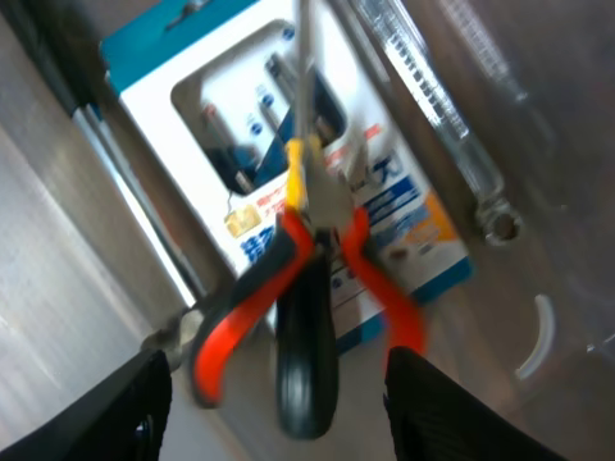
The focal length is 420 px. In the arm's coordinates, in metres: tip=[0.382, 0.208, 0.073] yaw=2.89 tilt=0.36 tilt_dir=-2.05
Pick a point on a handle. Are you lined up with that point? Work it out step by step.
Handle: pixel (269, 275)
Where the gripper would land: (254, 295)
Gap right in the picture: about 0.002 m
Gap up in the picture: about 0.019 m
Picture right, in the arm's axes = (cos(yaw), sin(yaw)) = (cos(2.89), sin(2.89)) = (-0.969, 0.249)
Picture up, in the arm's axes = (-sin(yaw), cos(yaw)) = (-0.249, -0.969)
Move = gap right * picture right + gap up * picture up = 0.002 * (-0.969, 0.249) + 0.019 * (-0.249, -0.969) = (-0.007, -0.018) m
Target = tip + move = (0.382, 0.208) + (-0.007, -0.018) = (0.375, 0.190) m
Length of the move = sqrt((-0.007)^2 + (-0.018)^2) = 0.019 m
Lined up (within 0.02 m)? 0.019 < 0.02, so yes
